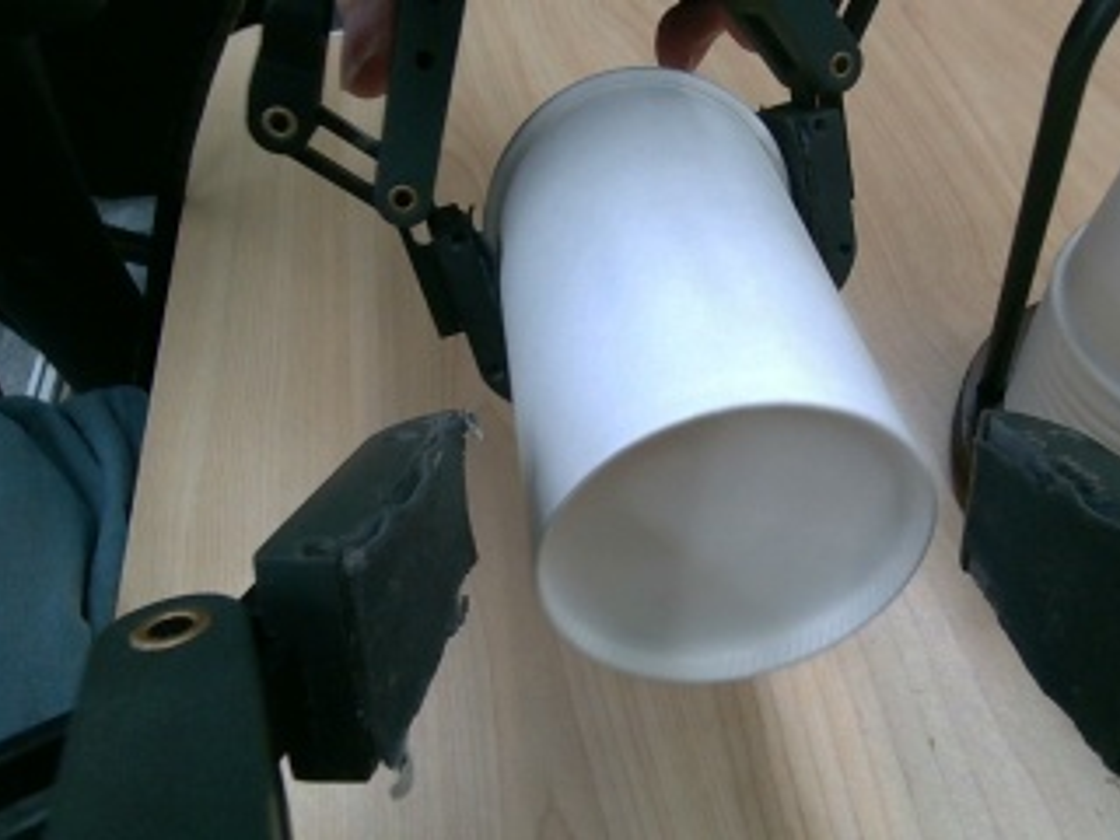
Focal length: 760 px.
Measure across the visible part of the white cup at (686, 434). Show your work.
Actual size ≈ 10.6 cm
Edges: (536, 115), (793, 660)
Apparent size = √((793 - 536)² + (660 - 115)²) = 603 px
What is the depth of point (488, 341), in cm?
15.2
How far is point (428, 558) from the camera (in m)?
0.081
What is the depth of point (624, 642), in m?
0.113
